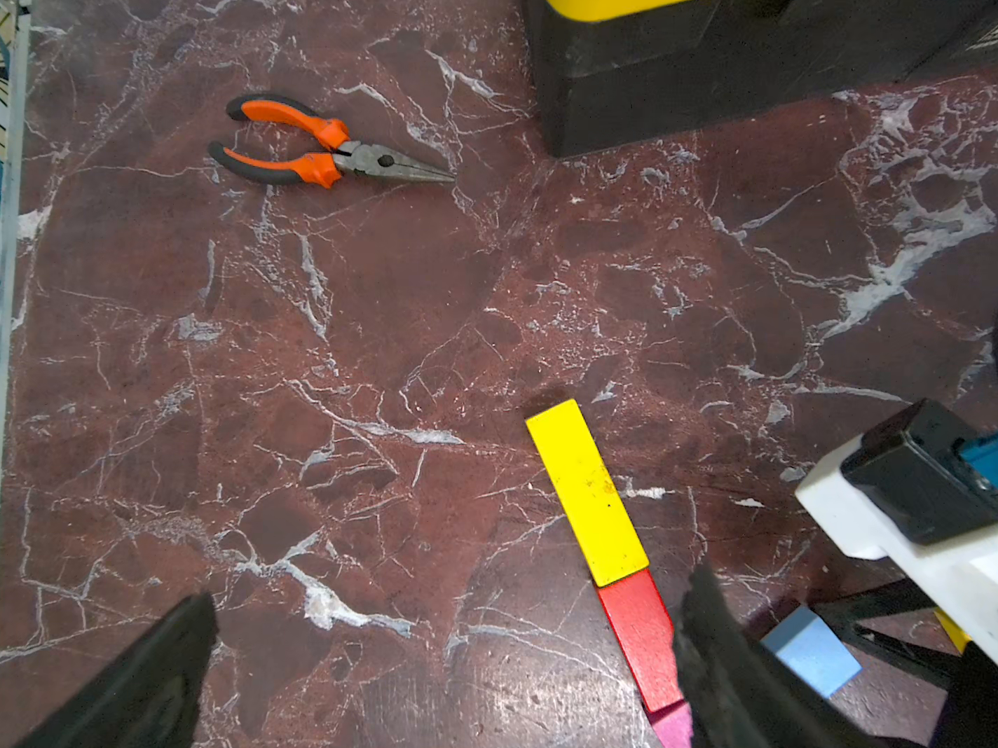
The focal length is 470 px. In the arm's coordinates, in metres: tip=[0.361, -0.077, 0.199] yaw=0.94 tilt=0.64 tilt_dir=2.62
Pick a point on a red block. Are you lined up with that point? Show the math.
Red block: pixel (631, 600)
Where the gripper would land if lowered vertically: (467, 492)
Gap right in the picture ≈ 0.085 m
Gap up in the picture ≈ -0.049 m
Picture right, in the arm's axes = (cos(yaw), sin(yaw)) = (cos(0.94), sin(0.94)) = (0.590, 0.808)
Picture up, in the arm's axes = (-sin(yaw), cos(yaw)) = (-0.808, 0.590)
Move = gap right * picture right + gap up * picture up = 0.085 * (0.590, 0.808) + (-0.049) * (-0.808, 0.590) = (0.090, 0.040) m
New position = tip + move = (0.361, -0.077) + (0.090, 0.040) = (0.451, -0.037) m
Distance to move = sqrt(0.090^2 + 0.040^2) = 0.098 m
Lined up (within 0.02 m)? 0.098 >= 0.02, so no
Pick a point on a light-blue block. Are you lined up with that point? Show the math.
Light-blue block: pixel (804, 643)
Where the gripper would land if lowered vertically: (467, 492)
Gap right in the picture ≈ 0.167 m
Gap up in the picture ≈ -0.066 m
Picture right, in the arm's axes = (cos(yaw), sin(yaw)) = (cos(0.94), sin(0.94)) = (0.590, 0.808)
Picture up, in the arm's axes = (-sin(yaw), cos(yaw)) = (-0.808, 0.590)
Move = gap right * picture right + gap up * picture up = 0.167 * (0.590, 0.808) + (-0.066) * (-0.808, 0.590) = (0.152, 0.096) m
New position = tip + move = (0.361, -0.077) + (0.152, 0.096) = (0.513, 0.019) m
Distance to move = sqrt(0.152^2 + 0.096^2) = 0.180 m
Lined up (within 0.02 m)? 0.180 >= 0.02, so no
